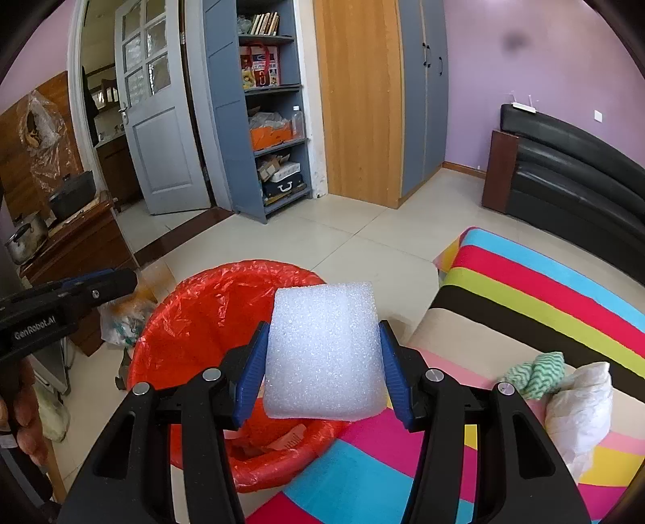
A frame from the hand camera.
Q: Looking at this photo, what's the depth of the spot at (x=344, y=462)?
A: around 142 mm
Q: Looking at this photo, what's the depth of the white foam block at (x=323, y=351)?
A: around 102 mm
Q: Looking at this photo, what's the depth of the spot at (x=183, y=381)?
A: around 274 mm
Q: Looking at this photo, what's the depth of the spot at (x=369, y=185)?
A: around 1403 mm
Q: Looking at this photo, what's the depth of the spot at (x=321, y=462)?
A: around 143 mm
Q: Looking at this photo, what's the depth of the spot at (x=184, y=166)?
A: around 1435 mm
